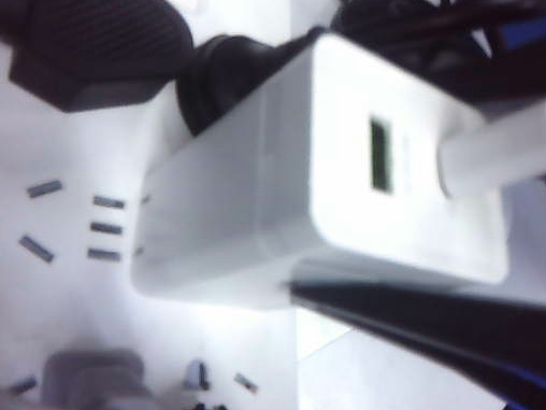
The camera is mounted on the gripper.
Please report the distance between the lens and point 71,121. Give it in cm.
10.9 cm
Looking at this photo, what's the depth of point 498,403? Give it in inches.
13.2 in
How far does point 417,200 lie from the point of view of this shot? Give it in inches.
2.7 in
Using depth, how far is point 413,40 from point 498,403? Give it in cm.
31.8 cm
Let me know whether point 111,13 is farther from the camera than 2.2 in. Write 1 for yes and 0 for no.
1
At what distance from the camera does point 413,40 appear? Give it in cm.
9.6 cm
